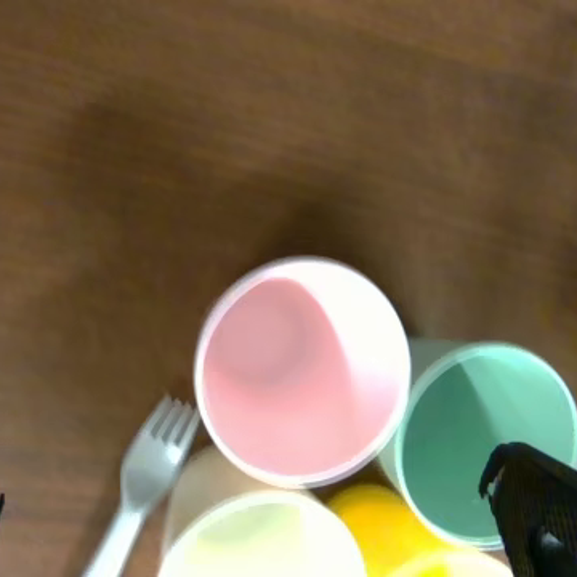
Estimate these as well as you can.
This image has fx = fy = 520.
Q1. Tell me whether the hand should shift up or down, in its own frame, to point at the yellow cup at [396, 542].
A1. Down.

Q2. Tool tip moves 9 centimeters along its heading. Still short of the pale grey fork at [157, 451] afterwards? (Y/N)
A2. Y.

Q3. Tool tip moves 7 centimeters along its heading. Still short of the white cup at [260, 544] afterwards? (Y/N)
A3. Y.

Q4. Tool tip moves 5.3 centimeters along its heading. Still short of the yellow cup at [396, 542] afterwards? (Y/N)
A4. Y.

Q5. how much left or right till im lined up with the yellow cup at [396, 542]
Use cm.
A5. Right by 5.9 centimeters.

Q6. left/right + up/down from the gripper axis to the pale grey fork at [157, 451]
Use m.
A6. Left by 0.044 meters and down by 0.108 meters.

